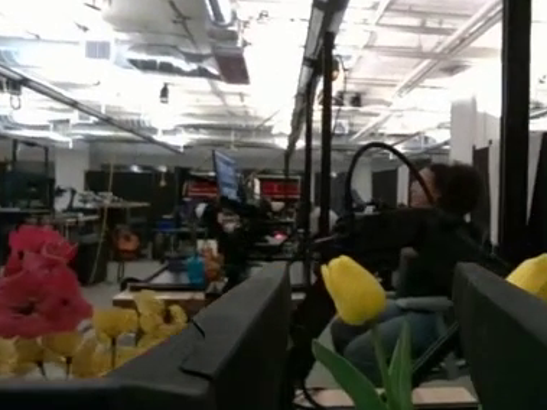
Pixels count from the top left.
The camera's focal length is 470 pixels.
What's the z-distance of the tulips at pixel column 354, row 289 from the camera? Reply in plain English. Roughly 28.5 centimeters.
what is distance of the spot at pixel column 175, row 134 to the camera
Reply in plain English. 576.7 centimeters from the camera.
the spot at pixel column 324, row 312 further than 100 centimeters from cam Nope.
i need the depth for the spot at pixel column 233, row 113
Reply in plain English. Maybe 568.5 centimeters.
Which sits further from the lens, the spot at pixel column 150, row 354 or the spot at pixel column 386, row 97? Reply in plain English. It's the spot at pixel column 386, row 97.
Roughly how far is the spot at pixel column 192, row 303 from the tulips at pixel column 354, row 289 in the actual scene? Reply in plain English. That's roughly 154.8 centimeters.
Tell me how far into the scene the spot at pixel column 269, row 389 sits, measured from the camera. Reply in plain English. It's 8.3 centimeters away.
